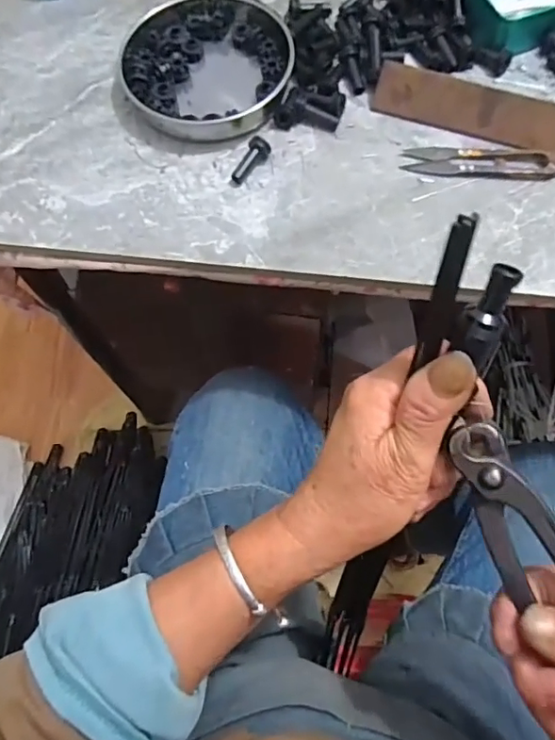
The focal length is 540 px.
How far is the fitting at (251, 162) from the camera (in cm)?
41.9
